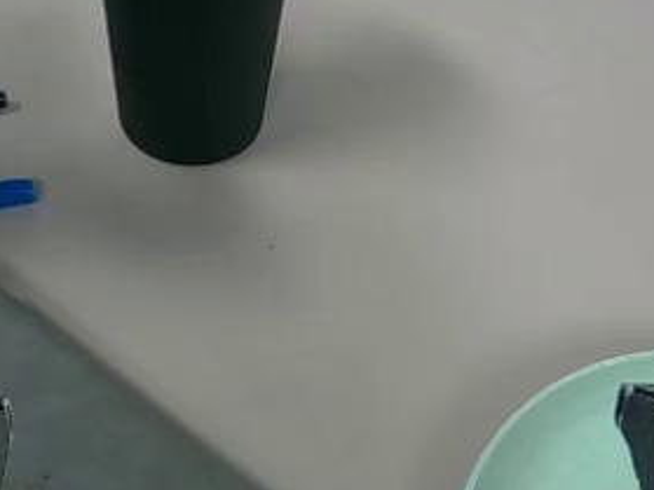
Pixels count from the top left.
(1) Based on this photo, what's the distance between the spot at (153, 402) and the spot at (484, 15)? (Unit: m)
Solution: roughly 0.259 metres
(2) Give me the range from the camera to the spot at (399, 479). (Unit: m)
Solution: roughly 0.280 metres
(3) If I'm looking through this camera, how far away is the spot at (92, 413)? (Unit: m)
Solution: roughly 0.257 metres
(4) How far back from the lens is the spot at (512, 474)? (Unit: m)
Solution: roughly 0.275 metres
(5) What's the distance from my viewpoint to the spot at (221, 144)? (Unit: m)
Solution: roughly 0.356 metres
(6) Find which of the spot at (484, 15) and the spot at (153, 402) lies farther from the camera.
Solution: the spot at (484, 15)
